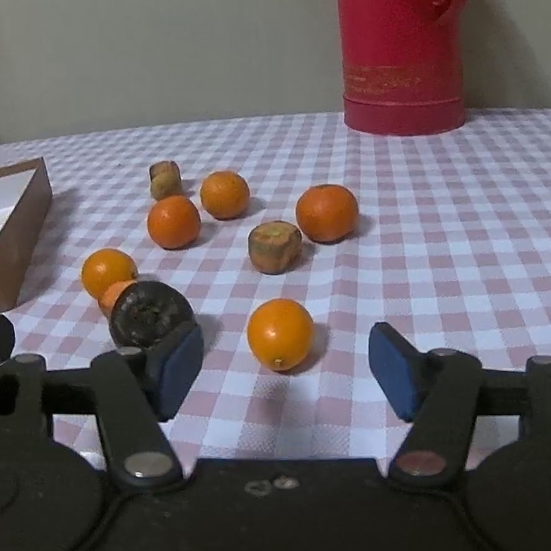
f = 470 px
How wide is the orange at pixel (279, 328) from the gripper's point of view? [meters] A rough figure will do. 0.03m
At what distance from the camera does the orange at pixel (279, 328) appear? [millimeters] 198mm
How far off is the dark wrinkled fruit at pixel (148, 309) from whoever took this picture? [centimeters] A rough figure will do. 21cm
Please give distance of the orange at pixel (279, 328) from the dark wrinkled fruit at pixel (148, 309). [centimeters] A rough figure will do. 6cm
